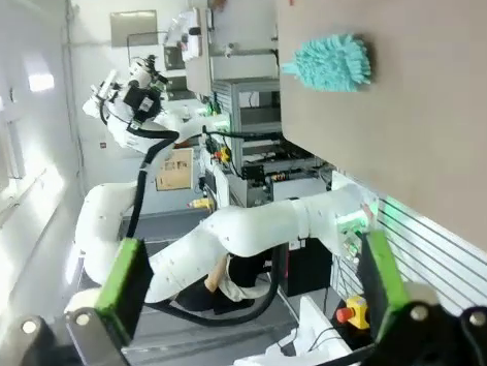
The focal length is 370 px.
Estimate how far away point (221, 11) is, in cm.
533.1
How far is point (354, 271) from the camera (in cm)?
101.6
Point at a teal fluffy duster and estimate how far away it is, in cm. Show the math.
Location: (333, 63)
Edges: (326, 37), (326, 90)
Size in the image = 90 - 37 = 53 px
True size: about 10.1 cm
Distance = focal length * true size / size in the image = 370 * 10.1 / 53 = 70.5 cm
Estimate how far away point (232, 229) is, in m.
0.84
